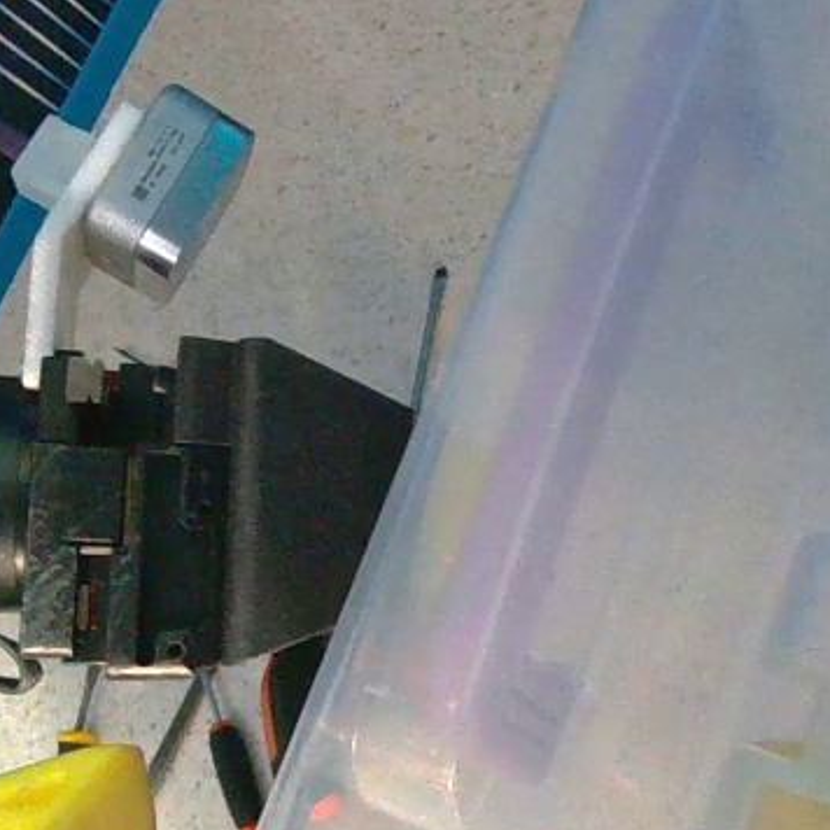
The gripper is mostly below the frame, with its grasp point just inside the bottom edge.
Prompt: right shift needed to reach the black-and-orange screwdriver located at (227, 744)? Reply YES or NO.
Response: NO

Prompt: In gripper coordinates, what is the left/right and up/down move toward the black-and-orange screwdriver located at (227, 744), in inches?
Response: Aligning the claw with the black-and-orange screwdriver located at (227, 744) in gripper coordinates takes 3.4 in to the left and 8.0 in down.

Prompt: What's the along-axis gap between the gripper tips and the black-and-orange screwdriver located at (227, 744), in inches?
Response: The forward offset of the black-and-orange screwdriver located at (227, 744) from the gripper's fingertips along the approach axis is 8.5 in.

